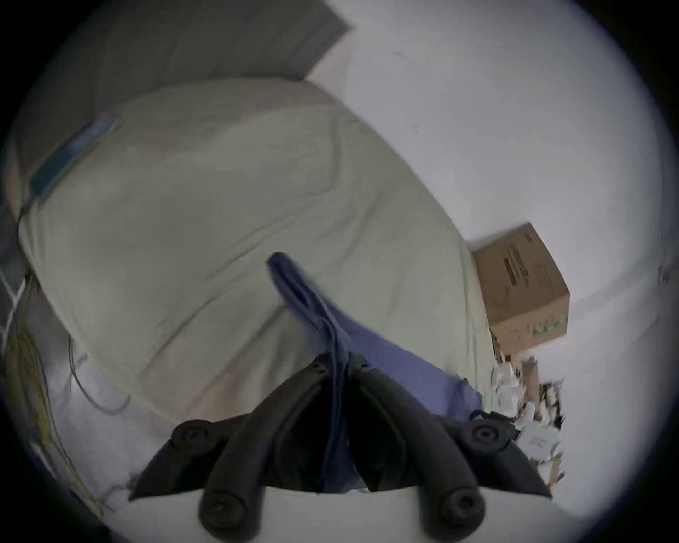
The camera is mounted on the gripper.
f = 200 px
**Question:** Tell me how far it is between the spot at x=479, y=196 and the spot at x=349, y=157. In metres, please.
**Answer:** It comes to 0.931 m.

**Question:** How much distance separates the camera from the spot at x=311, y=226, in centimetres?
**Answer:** Close to 28.1 cm.

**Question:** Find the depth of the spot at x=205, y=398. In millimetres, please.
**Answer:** Around 125 mm.

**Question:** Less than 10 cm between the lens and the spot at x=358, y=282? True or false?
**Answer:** False.

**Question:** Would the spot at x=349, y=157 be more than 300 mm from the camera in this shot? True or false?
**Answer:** True.

